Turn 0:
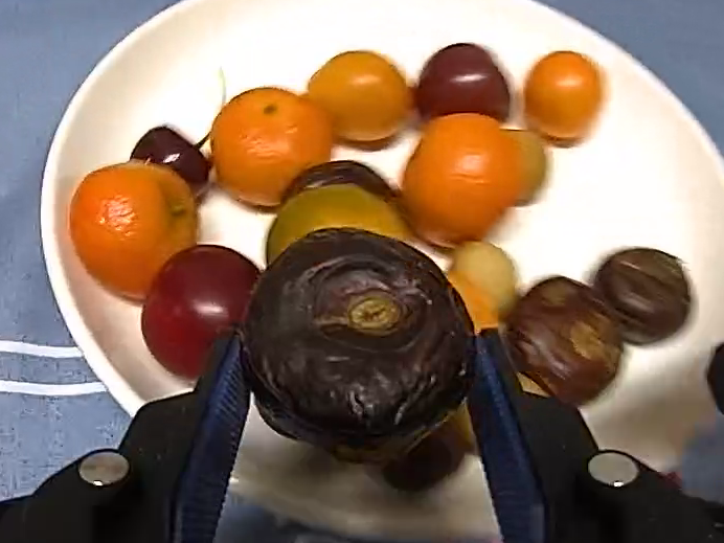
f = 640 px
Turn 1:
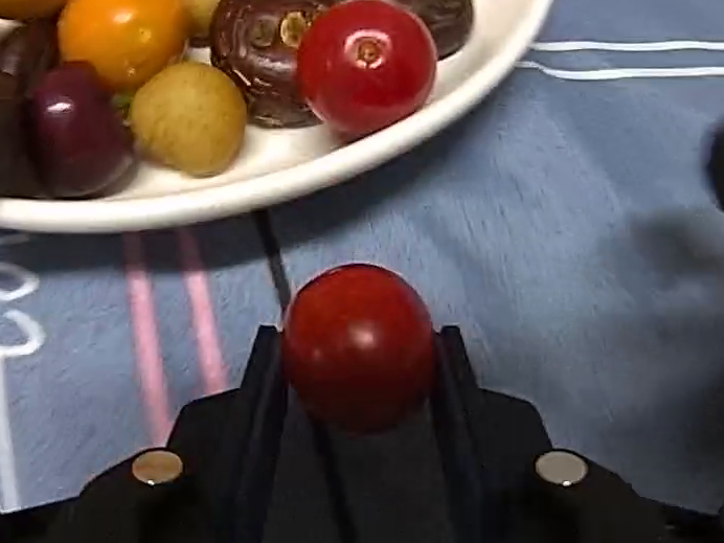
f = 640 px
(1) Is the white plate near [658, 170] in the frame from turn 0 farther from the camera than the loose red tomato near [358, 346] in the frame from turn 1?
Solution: yes
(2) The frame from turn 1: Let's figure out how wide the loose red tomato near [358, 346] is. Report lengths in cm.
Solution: 2.6 cm
